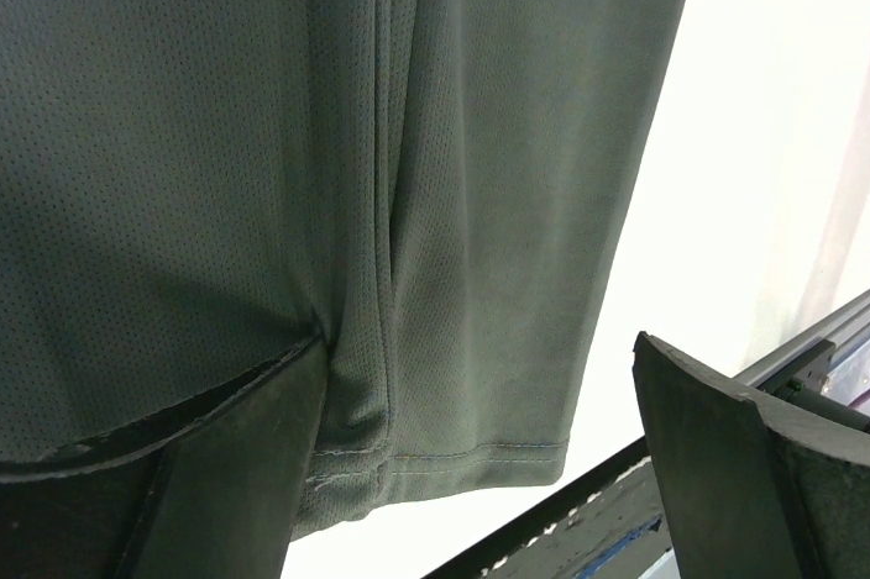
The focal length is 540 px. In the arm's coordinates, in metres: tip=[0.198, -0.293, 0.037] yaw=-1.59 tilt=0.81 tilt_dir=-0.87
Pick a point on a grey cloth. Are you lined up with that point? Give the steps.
Grey cloth: pixel (263, 164)
Where the gripper would land, going straight down: (435, 324)
Gap right in the picture ≈ -0.043 m
Gap up in the picture ≈ 0.053 m
Picture right, in the arm's axes = (cos(yaw), sin(yaw)) = (cos(-1.59), sin(-1.59)) = (-0.019, -1.000)
Picture up, in the arm's axes = (-sin(yaw), cos(yaw)) = (1.000, -0.019)
Move = gap right · picture right + gap up · picture up = -0.043 · (-0.019, -1.000) + 0.053 · (1.000, -0.019) = (0.054, 0.042) m
New position = tip + move = (0.198, -0.293) + (0.054, 0.042) = (0.252, -0.251) m
Length of the move = √(0.054² + 0.042²) = 0.068 m
Lined up (within 0.02 m)? 0.068 ≥ 0.02, so no
